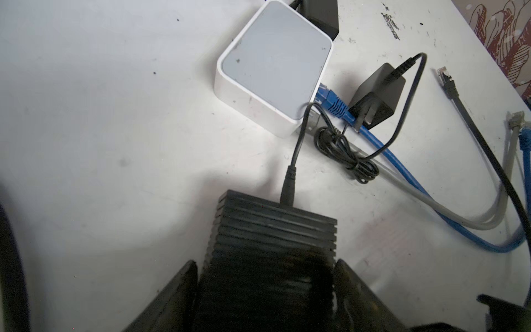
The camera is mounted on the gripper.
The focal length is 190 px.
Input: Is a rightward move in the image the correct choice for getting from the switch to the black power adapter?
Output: yes
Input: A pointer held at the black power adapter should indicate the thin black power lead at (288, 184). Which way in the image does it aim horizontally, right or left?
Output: left
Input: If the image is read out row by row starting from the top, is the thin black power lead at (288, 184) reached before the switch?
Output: yes
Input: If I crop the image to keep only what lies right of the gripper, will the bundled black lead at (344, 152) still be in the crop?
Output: yes
